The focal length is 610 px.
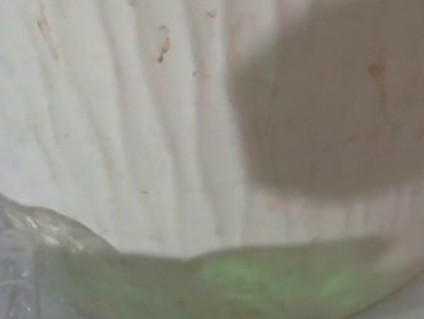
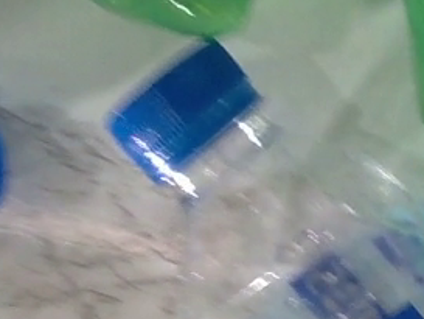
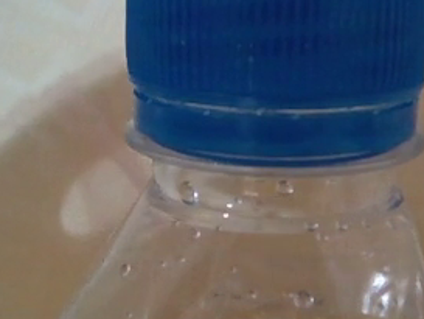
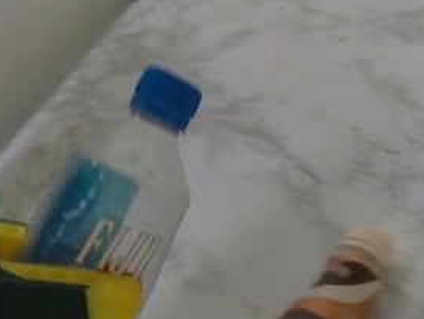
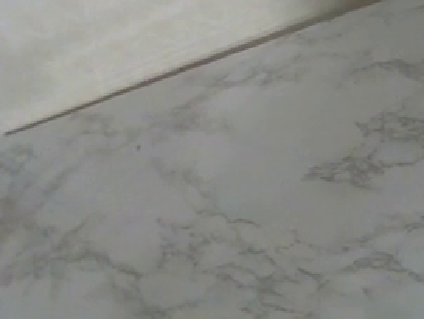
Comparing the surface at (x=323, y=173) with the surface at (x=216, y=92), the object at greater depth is the surface at (x=216, y=92).
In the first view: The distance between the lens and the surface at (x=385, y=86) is 167 millimetres.
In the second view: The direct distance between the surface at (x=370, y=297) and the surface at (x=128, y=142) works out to 60 millimetres.
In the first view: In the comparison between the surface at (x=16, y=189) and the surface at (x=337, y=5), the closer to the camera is the surface at (x=337, y=5).
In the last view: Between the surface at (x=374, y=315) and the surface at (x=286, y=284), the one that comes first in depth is the surface at (x=374, y=315).
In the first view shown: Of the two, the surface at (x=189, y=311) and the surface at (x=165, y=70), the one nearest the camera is the surface at (x=165, y=70).
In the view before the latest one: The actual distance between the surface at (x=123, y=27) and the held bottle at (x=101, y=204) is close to 520 millimetres.
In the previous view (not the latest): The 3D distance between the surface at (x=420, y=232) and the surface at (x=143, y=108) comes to 211 millimetres.
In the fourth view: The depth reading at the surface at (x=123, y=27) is 758 millimetres.
